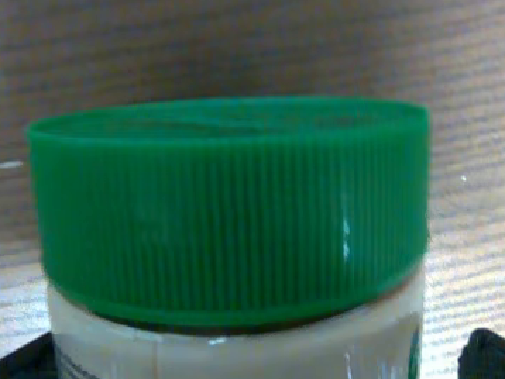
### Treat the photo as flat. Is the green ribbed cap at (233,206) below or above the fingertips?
above

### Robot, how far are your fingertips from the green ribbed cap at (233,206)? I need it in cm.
4.8 centimeters

